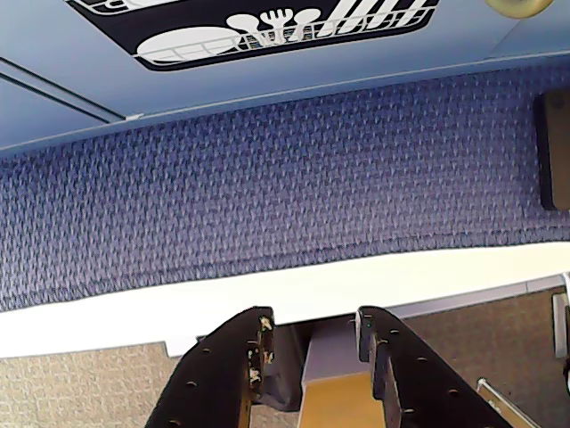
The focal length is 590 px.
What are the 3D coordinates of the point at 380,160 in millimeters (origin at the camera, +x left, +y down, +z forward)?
(-42, -29, 329)

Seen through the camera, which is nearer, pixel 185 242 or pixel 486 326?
pixel 185 242

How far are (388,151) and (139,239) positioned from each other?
15.2 centimetres

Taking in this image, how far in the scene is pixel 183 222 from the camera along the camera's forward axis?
13.13 inches

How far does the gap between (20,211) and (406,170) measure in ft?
0.75

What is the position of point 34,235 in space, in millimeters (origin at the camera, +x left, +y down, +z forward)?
(162, 15, 339)

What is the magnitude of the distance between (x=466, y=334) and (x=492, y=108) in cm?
83.8

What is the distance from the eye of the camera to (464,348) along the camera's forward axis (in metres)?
1.09

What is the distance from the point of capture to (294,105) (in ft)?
1.07

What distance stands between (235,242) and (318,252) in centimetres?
4.8

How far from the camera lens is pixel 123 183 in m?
0.33

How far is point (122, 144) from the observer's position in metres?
0.33

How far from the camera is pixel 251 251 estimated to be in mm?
336

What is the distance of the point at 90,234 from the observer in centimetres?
33.6

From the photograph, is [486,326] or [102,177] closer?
[102,177]

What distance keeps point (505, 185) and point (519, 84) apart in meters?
0.06

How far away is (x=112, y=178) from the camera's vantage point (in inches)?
13.05

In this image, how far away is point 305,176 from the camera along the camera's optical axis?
0.33 m

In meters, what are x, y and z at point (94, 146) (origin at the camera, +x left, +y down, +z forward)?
(0.121, -0.037, 0.330)

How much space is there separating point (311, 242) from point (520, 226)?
122 mm
